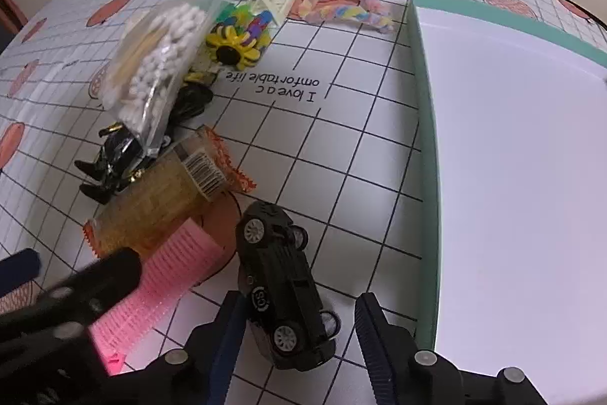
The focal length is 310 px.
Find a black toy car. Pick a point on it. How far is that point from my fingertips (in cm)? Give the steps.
Where the fingertips would meet: at (298, 300), depth ≈ 12.9 cm
Black toy car: at (290, 323), depth ≈ 10.5 cm
Forward = object depth − fingertip depth = 10.5 − 12.9 = -2.4 cm
Right of the fingertips ≈ -0.3 cm
Down from the fingertips ≈ 0.2 cm
Total distance = √(forward² + right² + down²) = √((-2.4)² + (-0.3)² + 0.2²) = 2.4 cm
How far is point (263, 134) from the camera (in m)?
0.16
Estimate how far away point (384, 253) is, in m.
0.14
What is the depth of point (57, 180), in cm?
16.4
